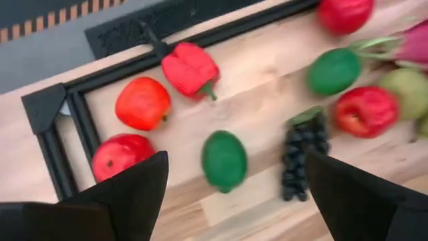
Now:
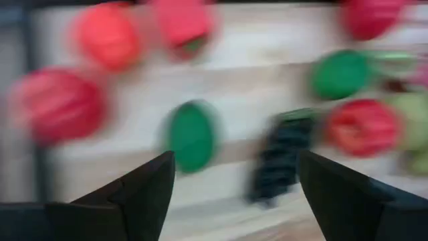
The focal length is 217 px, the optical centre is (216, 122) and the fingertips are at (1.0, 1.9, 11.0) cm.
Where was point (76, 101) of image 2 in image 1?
[133, 159]
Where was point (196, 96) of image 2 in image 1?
[218, 124]
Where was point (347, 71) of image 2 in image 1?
[337, 69]
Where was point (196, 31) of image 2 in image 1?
[204, 78]
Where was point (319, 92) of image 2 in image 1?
[319, 91]
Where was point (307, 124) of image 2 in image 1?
[315, 122]
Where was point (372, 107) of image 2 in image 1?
[367, 93]
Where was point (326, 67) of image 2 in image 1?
[318, 68]
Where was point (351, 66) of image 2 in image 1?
[340, 62]
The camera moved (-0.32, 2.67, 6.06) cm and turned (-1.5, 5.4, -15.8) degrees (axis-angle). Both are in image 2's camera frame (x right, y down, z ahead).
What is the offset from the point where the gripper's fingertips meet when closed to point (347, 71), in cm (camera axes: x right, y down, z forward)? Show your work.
Same point in image 1: (337, 69)
Lens distortion: small
Corrected for the turn = (337, 69) rotated by (1.5, -5.4, 15.8) degrees = (322, 97)
Disparity in y = 97 − 71 = 26 px
Pixels from centre = 97 − 122 = -25 px
Depth = (focal length × move down − pixels from centre × move ahead) ÷ disparity = (217 × 2.67 − (-25) × 6.06) ÷ 26 = (579.39 − (-151.5)) ÷ 26 = 730.89 ÷ 26 = 28.1 cm
Right of the camera ≈ 17.2 cm
Down from the camera ≈ -6.6 cm
Offset = (right, down, depth) − fingertips = (17.2, -6.6, 28.1) − (1.0, 1.9, 11.0) = (16.2, -8.5, 17.1) cm
If I closed now, would that point be between the fingertips? no
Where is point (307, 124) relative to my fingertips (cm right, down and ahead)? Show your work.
Same point in image 1: (315, 122)
Lens distortion: small
Corrected for the turn = (315, 122) rotated by (1.5, -5.4, 15.8) degrees = (289, 140)
Disparity in x = 289 − 307 = -18 px
Pixels from centre = 289 − 216 = 73 px
Depth = (focal length × move right − pixels from centre × move ahead) ÷ disparity = (217 × (-0.32) − 73 × 6.06) ÷ (-18) = (-69.44 − 442.38) ÷ (-18) = -511.82 ÷ (-18) = 28.4 cm
Right of the camera = (x − centre x) × depth ÷ focal length = (307 − 216) × 28.4 ÷ 217 = 11.9 cm
Down from the camera = (y − centre y) × depth ÷ focal length = (124 − 122) × 28.4 ÷ 217 = 0.3 cm
Offset = (right, down, depth) − fingertips = (11.9, 0.3, 28.4) − (1.0, 1.9, 11.0) = (10.9, -1.6, 17.4) cm
If I closed now, would that point be between the fingertips? no
